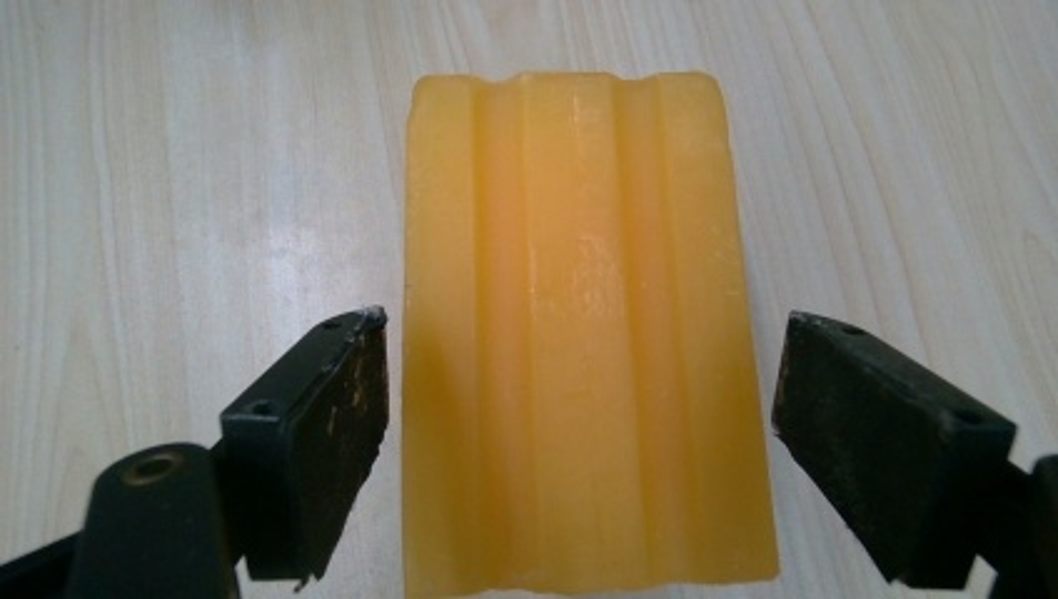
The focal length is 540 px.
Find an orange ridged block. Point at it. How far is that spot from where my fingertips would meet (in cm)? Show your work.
Where the fingertips would meet: at (571, 330), depth ≈ 11.2 cm
Orange ridged block: at (585, 467), depth ≈ 10.4 cm
Ahead = object depth - fingertip depth = 10.4 - 11.2 = -0.8 cm
Right of the fingertips ≈ 0.2 cm
Down from the fingertips ≈ 2.6 cm
Straight-line distance = √(ahead² + right² + down²) = √((-0.8)² + 0.2² + 2.6²) = 2.7 cm
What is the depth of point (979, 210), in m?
0.207
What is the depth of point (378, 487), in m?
0.186
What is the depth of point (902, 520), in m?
0.069
